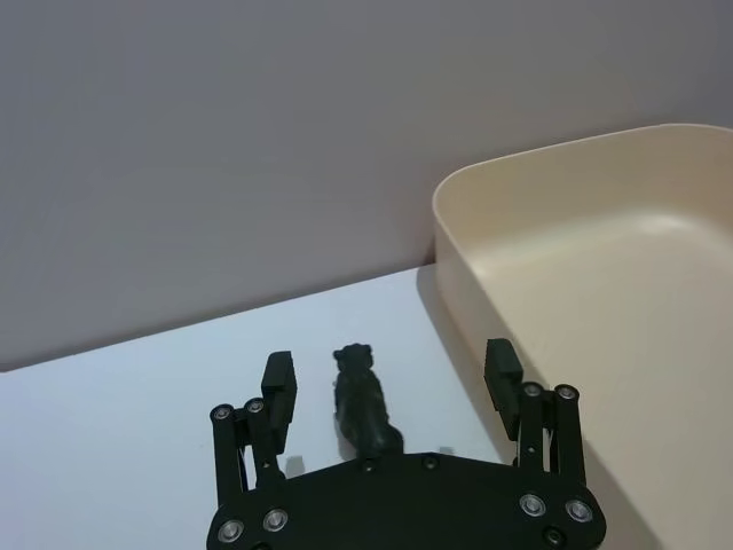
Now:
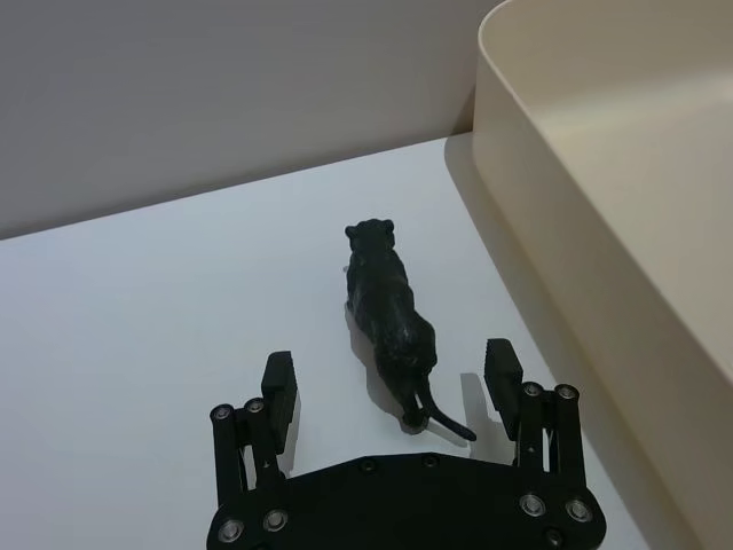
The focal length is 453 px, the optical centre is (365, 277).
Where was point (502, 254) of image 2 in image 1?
[461, 368]
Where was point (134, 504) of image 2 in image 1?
out of view
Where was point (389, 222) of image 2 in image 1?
[368, 347]
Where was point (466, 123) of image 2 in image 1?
[427, 255]
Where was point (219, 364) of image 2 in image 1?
hidden
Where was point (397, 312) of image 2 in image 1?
[374, 422]
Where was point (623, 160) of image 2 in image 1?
[559, 282]
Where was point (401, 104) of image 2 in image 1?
[372, 244]
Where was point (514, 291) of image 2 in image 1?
[473, 400]
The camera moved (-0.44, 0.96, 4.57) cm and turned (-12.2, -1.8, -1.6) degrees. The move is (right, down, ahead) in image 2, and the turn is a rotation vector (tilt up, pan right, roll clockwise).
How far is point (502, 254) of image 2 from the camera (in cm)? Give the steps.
In image 1: (461, 368)
Lens distortion: small
With the camera's turn undone = (461, 368) rotated by (12.2, 1.8, 1.6) degrees = (473, 273)
Disparity in x = 473 - 502 = -29 px
Pixels from centre = 473 - 365 = 108 px
Depth = (focal length · move right - pixels from centre · move ahead) / disparity = (453 · (-0.44) - 108 · 4.57) / (-29) = (-199.32 - 493.56) / (-29) = -692.88 / (-29) = 23.9 cm
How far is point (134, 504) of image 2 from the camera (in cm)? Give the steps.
In image 1: out of view, so can't triangulate
Estimated depth ≈ 17.1 cm
